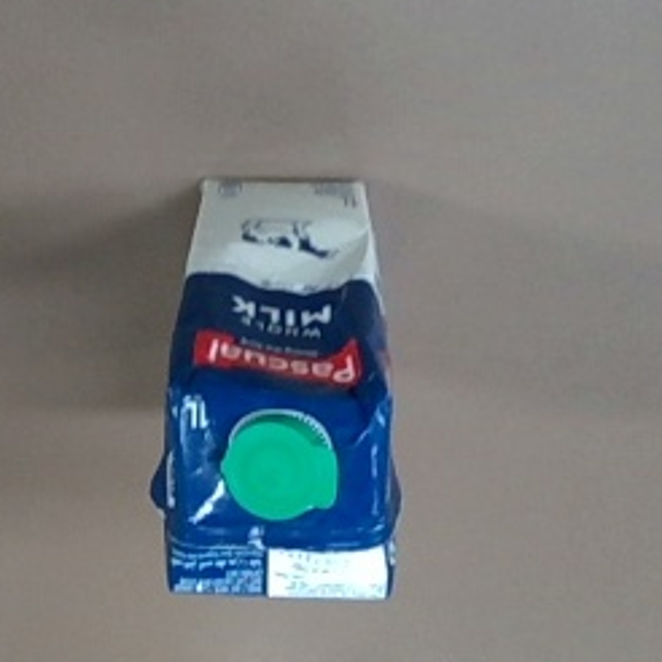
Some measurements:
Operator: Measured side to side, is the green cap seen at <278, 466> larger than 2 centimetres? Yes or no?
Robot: yes
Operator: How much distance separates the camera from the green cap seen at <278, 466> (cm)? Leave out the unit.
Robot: 30.4
